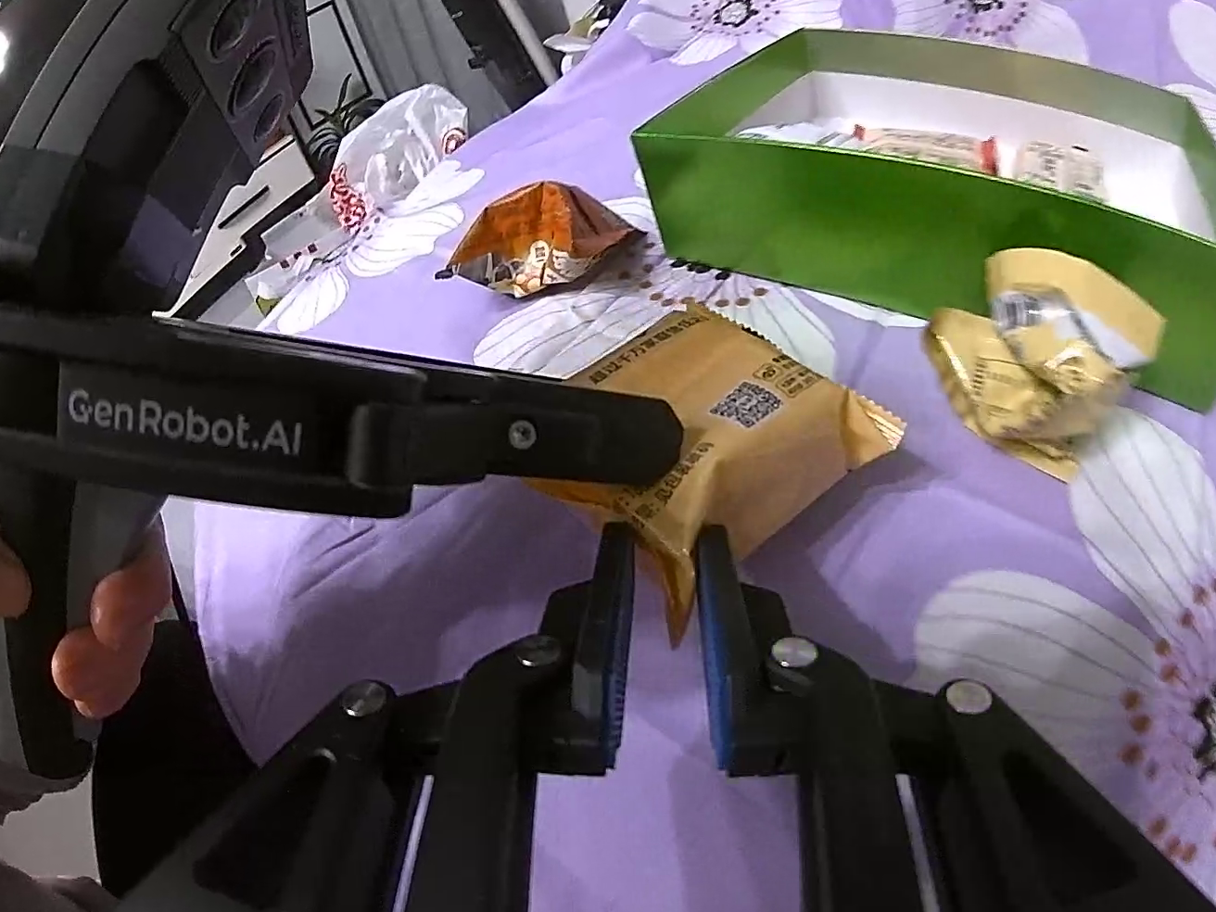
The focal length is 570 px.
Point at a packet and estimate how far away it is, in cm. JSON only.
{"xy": [776, 434], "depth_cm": 13.0}
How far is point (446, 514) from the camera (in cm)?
19.5
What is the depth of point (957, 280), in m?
0.193
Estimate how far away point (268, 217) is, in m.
1.588
